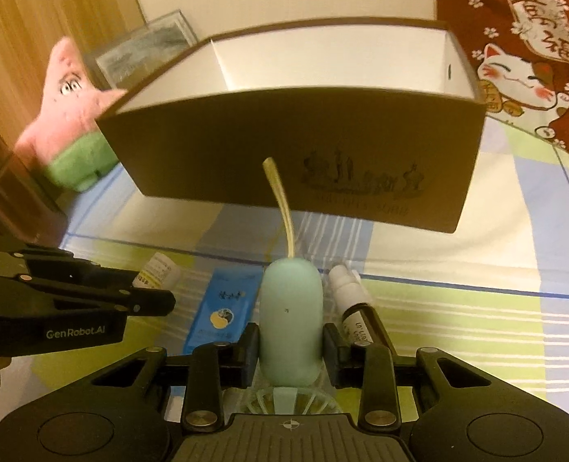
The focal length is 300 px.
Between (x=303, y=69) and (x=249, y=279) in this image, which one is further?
(x=303, y=69)

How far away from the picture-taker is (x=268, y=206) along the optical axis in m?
0.280

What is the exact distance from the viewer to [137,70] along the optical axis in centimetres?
47.3

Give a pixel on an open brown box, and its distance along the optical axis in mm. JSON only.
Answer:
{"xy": [291, 138], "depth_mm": 208}

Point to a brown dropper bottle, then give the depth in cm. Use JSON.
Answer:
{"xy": [359, 310], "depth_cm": 18.2}

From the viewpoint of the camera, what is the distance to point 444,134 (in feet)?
0.526

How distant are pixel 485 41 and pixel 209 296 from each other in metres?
0.409

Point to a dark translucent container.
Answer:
[2, 179]

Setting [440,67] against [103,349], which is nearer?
[103,349]

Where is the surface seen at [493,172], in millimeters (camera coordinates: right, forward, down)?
(211, 254, -64)

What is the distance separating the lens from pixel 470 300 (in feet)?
0.604

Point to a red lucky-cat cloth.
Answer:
[536,57]

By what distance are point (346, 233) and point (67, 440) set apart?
0.231 m

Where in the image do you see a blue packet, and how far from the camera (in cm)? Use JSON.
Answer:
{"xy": [222, 310], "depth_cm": 22.1}

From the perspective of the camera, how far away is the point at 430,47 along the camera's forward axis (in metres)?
0.302

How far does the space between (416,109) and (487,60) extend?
246mm

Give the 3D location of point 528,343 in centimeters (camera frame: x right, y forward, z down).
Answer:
(17.0, 15.0, 7.4)

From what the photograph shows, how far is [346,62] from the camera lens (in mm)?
366

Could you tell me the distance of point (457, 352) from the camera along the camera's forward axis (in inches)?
6.44

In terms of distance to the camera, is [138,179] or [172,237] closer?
[172,237]

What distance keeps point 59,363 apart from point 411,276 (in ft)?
1.074

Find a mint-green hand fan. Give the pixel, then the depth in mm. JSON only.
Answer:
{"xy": [291, 322], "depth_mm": 125}

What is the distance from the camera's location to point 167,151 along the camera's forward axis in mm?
262
